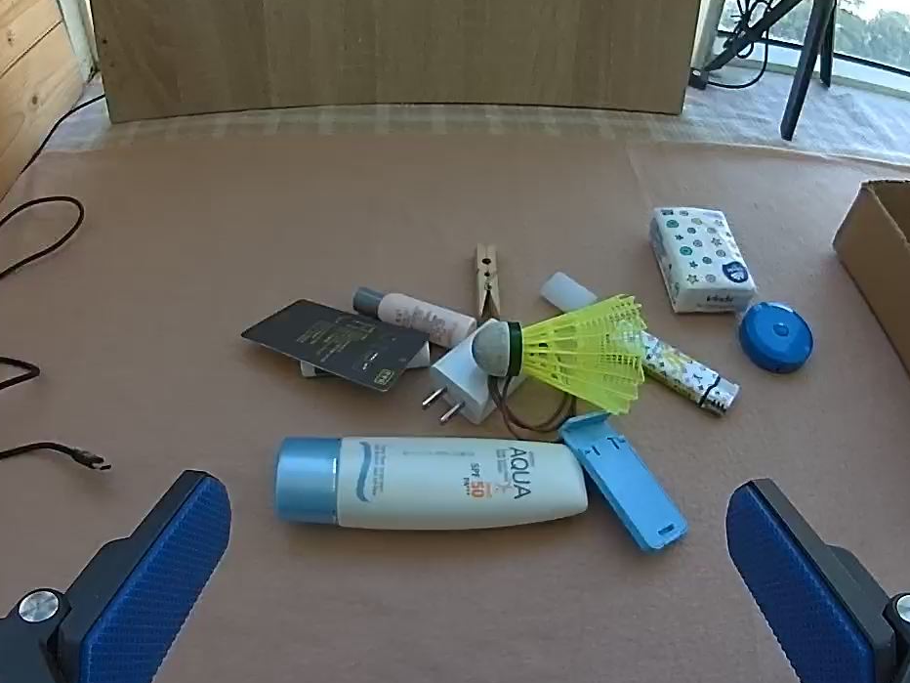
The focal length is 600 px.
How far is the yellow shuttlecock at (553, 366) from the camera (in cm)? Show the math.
Real size ~ 7.0 cm
Endpoints: (499, 377), (642, 350)
Size in the image = sqrt((642 - 499)**2 + (377 - 350)**2) = 146 px
Distance from the camera = focal length * real size / size in the image = 600 * 7.0 / 146 = 28.8 cm
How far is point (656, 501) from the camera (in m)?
0.278
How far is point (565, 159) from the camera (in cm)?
46.9
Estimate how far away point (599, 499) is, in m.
0.283
